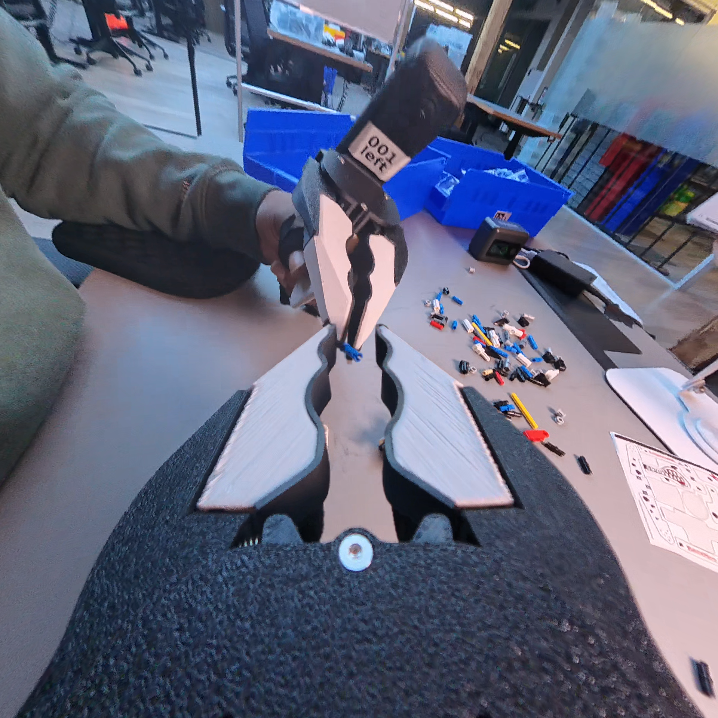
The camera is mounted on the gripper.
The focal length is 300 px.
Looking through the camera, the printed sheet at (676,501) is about 26.7 cm away.
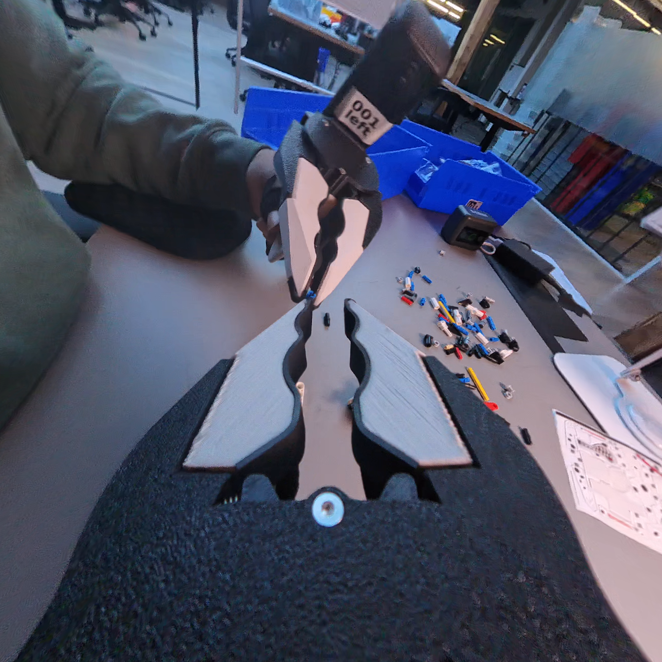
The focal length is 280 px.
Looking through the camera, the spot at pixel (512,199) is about 62.5 cm away.
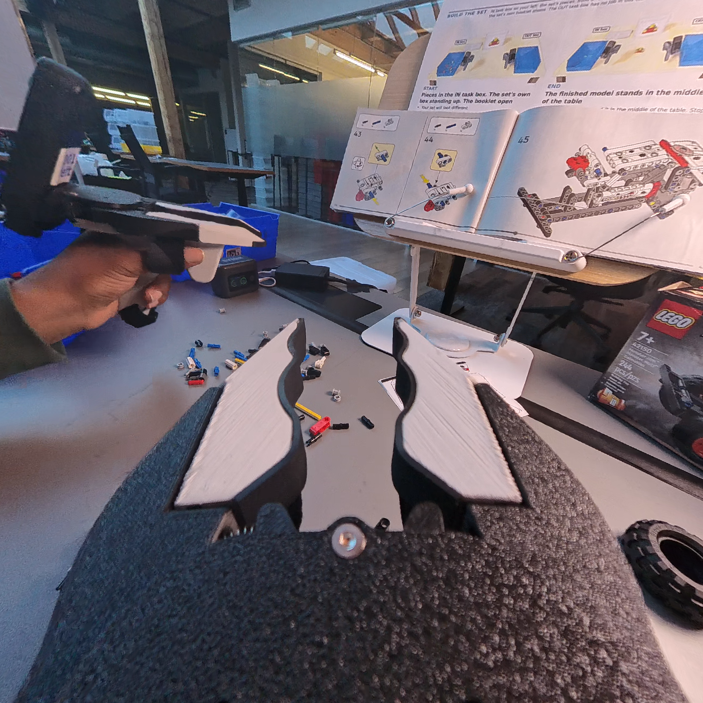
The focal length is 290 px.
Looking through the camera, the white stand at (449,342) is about 43.3 cm away.
